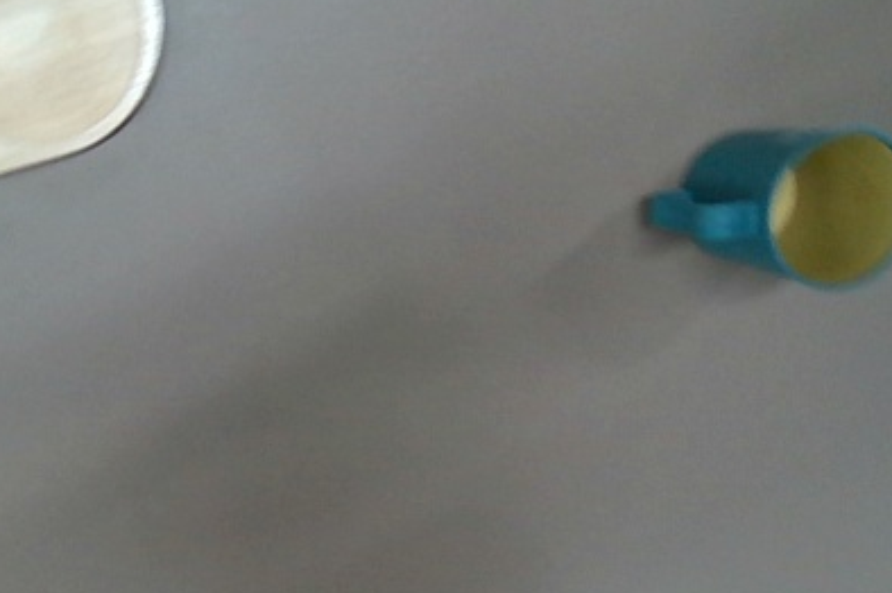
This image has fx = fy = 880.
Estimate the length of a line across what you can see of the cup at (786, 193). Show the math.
Real size ≈ 7.0 cm
Edge pixels: (763, 267), (807, 129)
Size in pixels = √((807 − 763)² + (267 − 129)²) = 145 px
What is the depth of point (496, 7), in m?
0.467
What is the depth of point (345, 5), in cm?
45.5
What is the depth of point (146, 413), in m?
0.496
